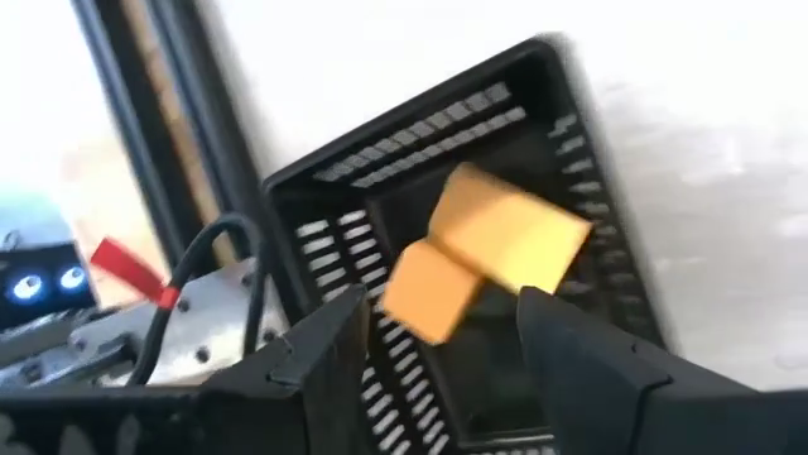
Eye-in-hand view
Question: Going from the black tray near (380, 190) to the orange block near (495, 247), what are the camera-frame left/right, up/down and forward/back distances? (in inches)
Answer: 1.6 inches to the right, 0.9 inches down and 1.8 inches back

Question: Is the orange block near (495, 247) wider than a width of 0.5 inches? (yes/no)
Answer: yes

